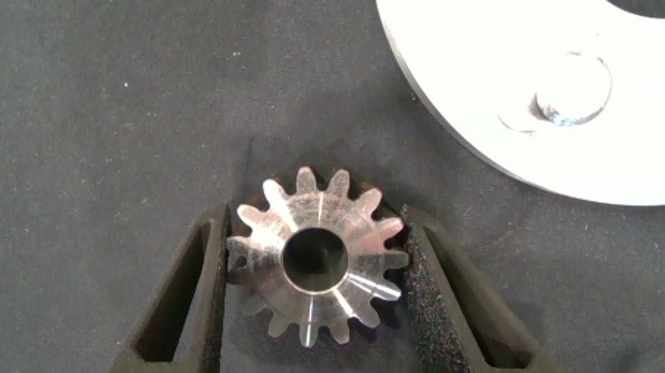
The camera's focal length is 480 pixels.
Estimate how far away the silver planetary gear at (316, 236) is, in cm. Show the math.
Physical size ≈ 3.7 cm
Edge pixels: (314, 173), (321, 328)
Apparent size = √((321 − 314)² + (328 − 173)²) = 155 px
Distance from the camera = focal length × physical size / apparent size = 480 × 3.7 / 155 = 11.5 cm
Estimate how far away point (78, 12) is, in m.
0.125
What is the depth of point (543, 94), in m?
0.102
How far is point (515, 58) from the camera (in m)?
0.115
